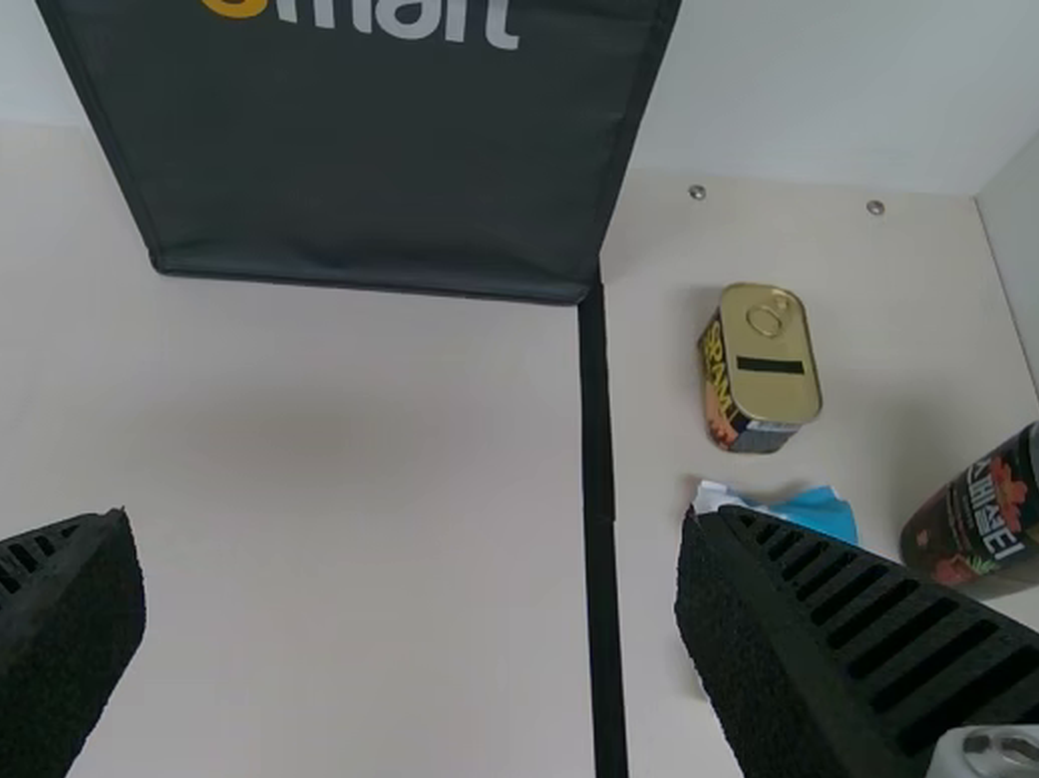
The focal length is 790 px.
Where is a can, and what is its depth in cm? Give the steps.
Location: (757, 349)
Opposite edges: (751, 286), (768, 452)
Span in pixels = √((768 − 751)² + (452 − 286)²) = 167 px
Actual span ≈ 10.5 cm
Depth = focal length × actual span ÷ span in pixels = 790 × 10.5 ÷ 167 = 49.7 cm
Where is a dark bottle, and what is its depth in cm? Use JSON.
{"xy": [1019, 522], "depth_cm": 38.2}
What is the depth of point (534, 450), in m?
0.488
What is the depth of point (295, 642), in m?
0.429
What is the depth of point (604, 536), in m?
0.468
